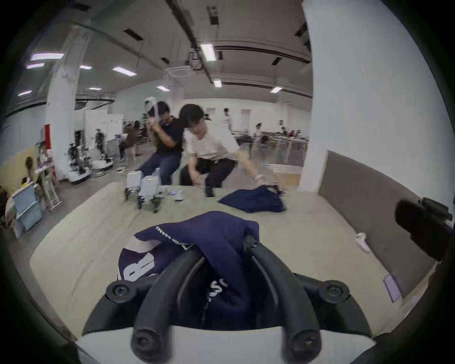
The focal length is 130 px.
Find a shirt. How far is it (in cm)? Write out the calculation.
Pixel: (218, 144)
Edges: (212, 160), (213, 121)
Span in pixels = √((213 − 212)² + (160 − 121)²) = 39 px
Actual span ≈ 34.8 cm
Depth = focal length × actual span / span in pixels = 130 × 34.8 / 39 = 116.0 cm
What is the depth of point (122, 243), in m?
0.444
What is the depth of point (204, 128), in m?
0.990
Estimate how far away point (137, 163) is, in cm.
333.6
